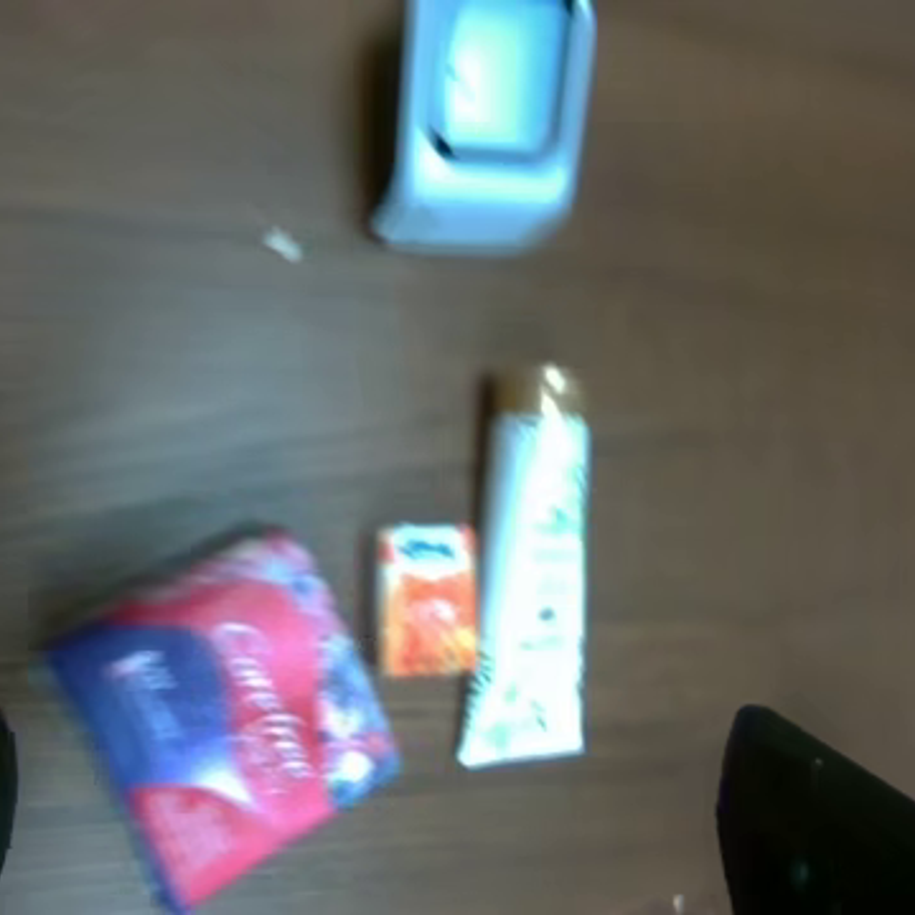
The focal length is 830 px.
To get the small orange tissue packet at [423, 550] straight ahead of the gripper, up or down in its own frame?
down
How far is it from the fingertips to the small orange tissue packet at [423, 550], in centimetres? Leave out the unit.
32.6
